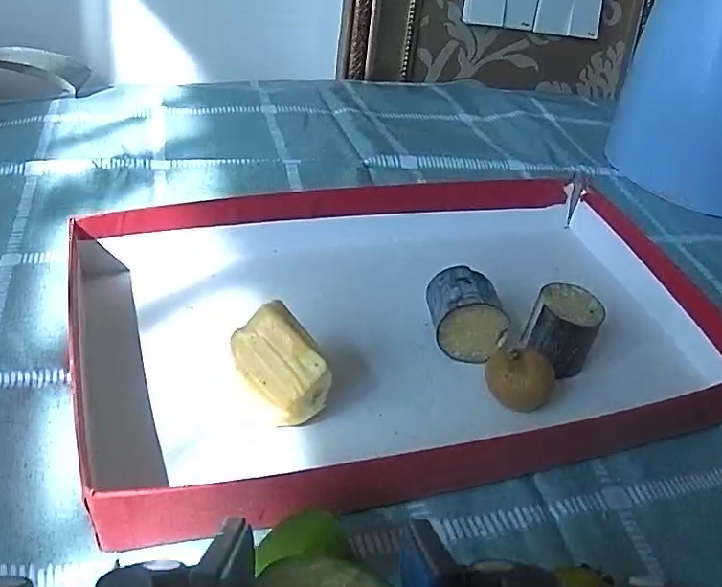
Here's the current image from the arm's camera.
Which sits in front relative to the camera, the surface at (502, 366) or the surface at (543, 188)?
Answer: the surface at (502, 366)
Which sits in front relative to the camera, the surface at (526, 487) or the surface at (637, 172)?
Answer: the surface at (526, 487)
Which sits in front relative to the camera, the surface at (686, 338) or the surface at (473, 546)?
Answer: the surface at (473, 546)
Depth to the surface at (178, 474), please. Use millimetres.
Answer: 261 mm
